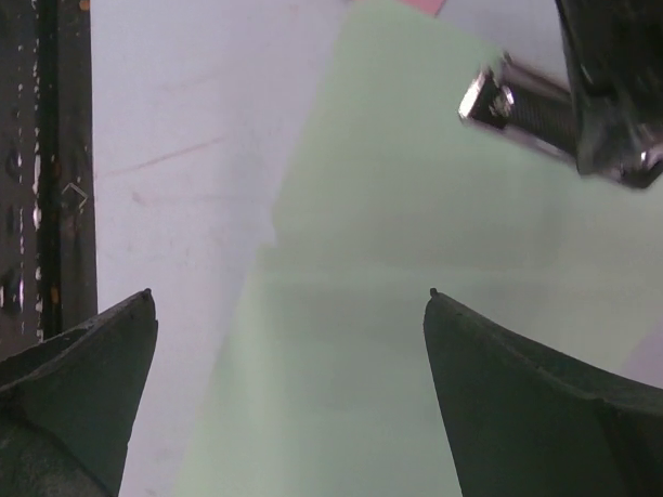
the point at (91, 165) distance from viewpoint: 25 cm
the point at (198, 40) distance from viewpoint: 27 cm
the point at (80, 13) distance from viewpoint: 25 cm
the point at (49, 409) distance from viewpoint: 8 cm
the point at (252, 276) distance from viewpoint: 28 cm
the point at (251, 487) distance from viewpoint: 28 cm
